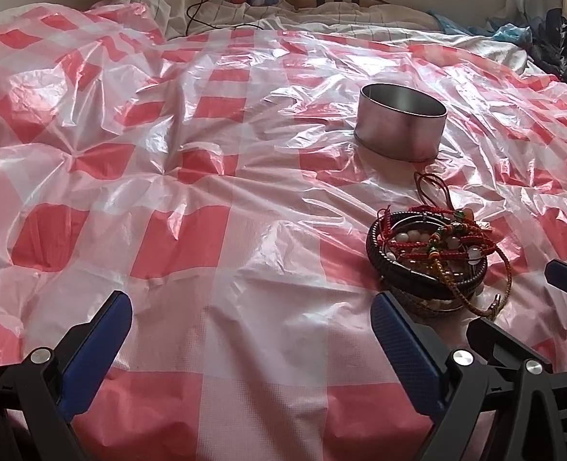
At what distance from the camera does the spot at 19,297 appear (inches)? Just the number.
5.0
Give me the range from the camera to the spot at 500,252. Report lengths in inches. Just the number.
6.6
How far is the spot at 96,153 located from the spot at 19,297 (inches)? Just the number.
6.7
How far away from the viewer does the spot at 237,82 sit (inches)? Just the number.
14.5
